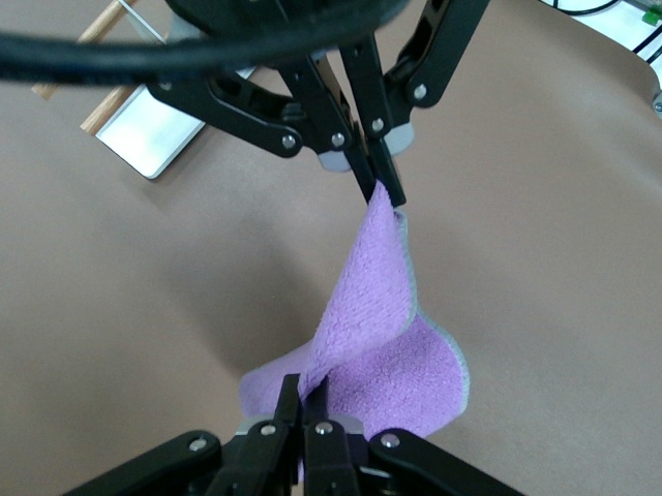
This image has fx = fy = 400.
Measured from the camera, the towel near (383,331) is 5.9 in away.
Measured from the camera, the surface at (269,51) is 3.6 in away.
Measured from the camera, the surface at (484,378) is 16.2 in away.
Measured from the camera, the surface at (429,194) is 18.0 in away.
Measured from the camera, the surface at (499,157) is 18.1 in away.
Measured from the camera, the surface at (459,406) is 6.0 in away.
